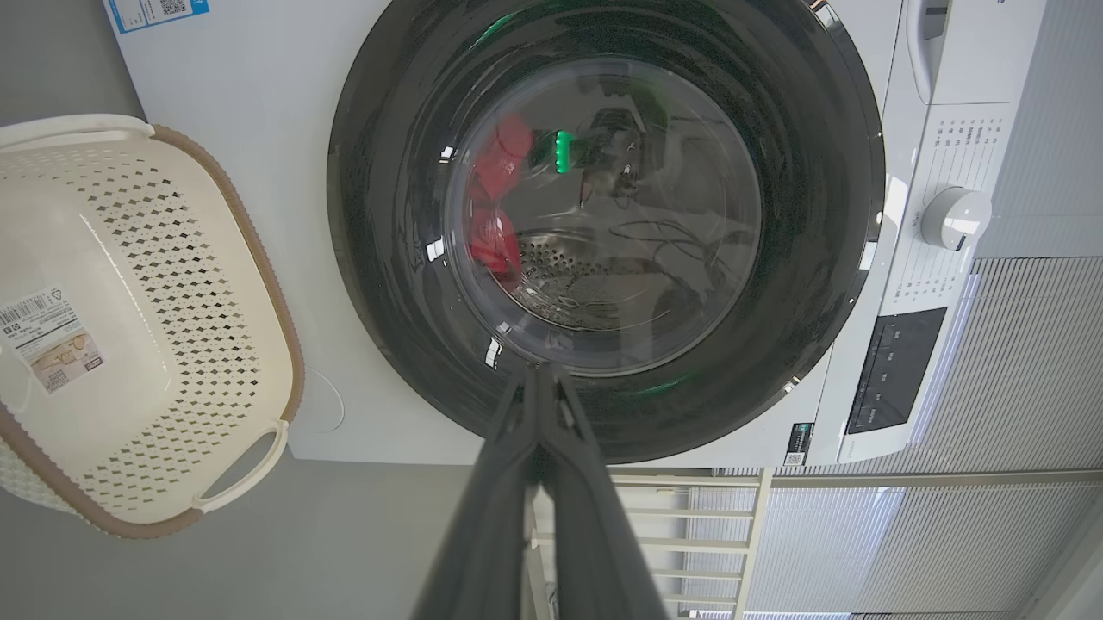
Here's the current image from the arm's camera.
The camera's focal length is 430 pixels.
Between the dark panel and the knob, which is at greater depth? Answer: I think the dark panel.
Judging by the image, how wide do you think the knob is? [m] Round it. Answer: 0.05 m or so.
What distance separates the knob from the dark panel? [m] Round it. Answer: ~0.16 m
